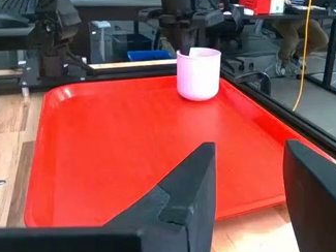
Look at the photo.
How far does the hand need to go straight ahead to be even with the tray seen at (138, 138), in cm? 35.6 cm
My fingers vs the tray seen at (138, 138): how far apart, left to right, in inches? left: 5.1 in
